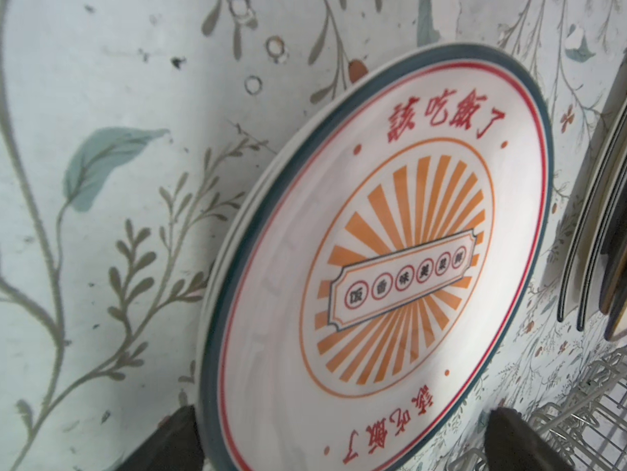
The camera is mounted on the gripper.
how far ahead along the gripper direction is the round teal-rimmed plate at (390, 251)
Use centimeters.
5.6 centimeters more.
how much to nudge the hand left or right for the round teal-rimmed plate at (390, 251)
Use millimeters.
Roughly 19 millimeters to the right.
